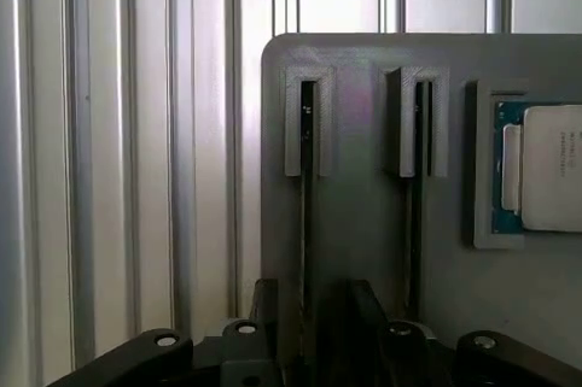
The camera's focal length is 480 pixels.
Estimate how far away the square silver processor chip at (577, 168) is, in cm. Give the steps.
Physical size ≈ 4.2 cm
Opposite edges: (576, 232), (580, 105)
Size in the image = √((580 - 576)² + (232 - 105)²) = 127 px
Depth = focal length · physical size / size in the image = 480 · 4.2 / 127 = 15.9 cm
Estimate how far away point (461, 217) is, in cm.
17.2
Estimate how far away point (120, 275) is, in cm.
18.3
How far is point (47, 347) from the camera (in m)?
0.184
